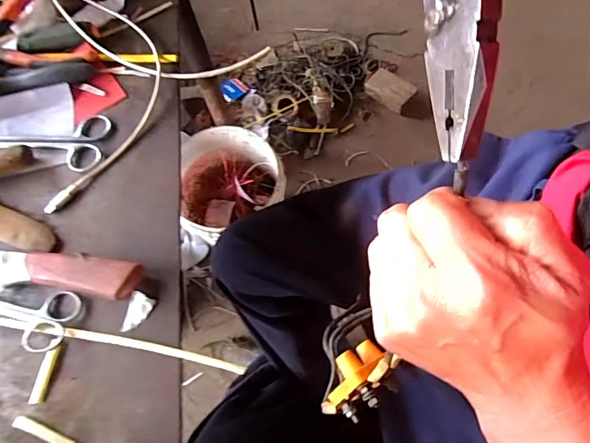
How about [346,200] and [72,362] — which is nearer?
[72,362]

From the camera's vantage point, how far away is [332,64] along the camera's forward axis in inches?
47.02

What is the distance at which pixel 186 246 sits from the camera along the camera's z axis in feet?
3.466

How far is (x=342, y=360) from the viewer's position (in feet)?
1.042

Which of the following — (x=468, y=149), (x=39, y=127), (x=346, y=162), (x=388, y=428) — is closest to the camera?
(x=468, y=149)

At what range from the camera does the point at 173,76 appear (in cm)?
45.0

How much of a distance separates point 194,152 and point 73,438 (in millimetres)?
725

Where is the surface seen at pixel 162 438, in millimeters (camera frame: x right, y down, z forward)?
(-94, 153, 316)

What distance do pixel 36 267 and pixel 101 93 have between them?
0.633 ft

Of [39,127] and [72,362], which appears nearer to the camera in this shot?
[72,362]

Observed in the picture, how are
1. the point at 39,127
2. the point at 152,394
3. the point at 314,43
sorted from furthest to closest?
1. the point at 314,43
2. the point at 39,127
3. the point at 152,394

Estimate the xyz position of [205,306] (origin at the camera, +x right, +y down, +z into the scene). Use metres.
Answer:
(-0.208, 0.197, 1.029)

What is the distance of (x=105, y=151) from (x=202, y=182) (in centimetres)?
58.6

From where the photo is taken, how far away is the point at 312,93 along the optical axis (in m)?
1.161

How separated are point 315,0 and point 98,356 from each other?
1323 millimetres

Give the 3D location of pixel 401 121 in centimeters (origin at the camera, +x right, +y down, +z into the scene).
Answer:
(28.7, -27.1, 114.9)

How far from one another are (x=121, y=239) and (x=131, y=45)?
228mm

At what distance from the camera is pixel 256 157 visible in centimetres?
98.8

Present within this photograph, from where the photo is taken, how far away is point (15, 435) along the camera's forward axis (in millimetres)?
325

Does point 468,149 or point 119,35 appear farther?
point 119,35

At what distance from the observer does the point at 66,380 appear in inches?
13.35

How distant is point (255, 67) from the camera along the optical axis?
4.102ft

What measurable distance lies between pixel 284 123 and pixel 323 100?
0.122 meters
